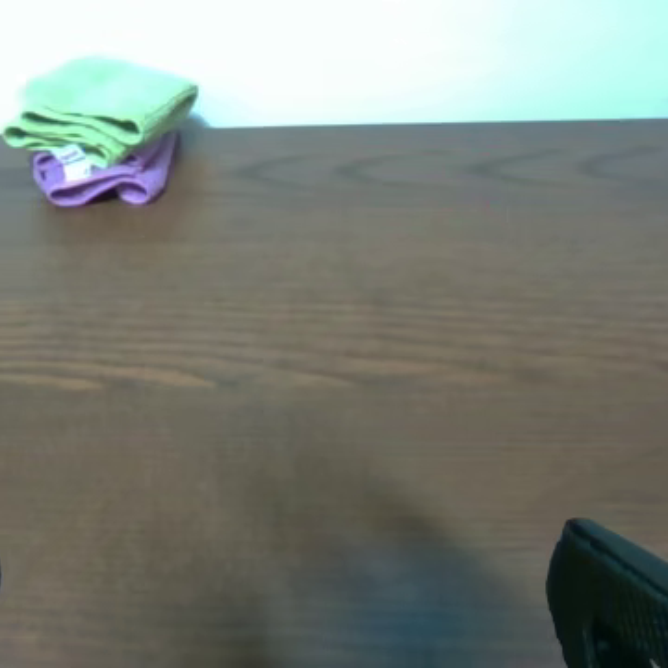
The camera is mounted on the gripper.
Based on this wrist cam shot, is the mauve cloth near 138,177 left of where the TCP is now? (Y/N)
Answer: Y
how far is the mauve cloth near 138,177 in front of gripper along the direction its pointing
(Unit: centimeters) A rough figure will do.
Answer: 40 centimeters
